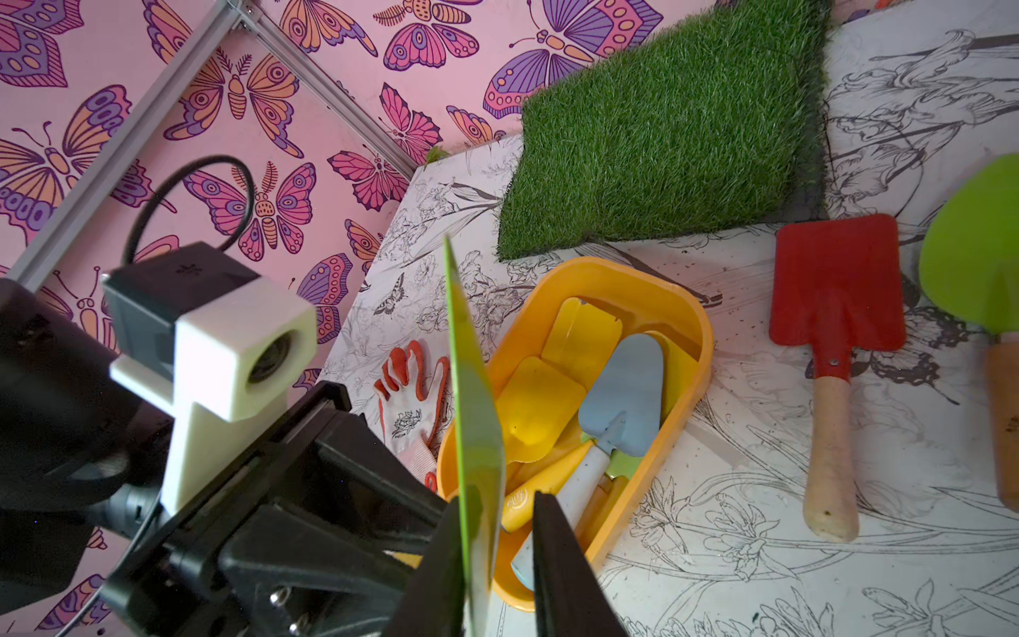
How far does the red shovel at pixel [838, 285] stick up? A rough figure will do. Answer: Around 4 cm
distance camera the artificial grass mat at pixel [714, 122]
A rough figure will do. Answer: Around 35 cm
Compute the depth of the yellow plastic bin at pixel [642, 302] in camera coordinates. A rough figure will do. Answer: Around 31 cm
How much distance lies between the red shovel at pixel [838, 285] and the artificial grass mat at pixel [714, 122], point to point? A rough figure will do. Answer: Around 18 cm
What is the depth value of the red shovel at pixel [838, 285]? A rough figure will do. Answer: Around 25 cm
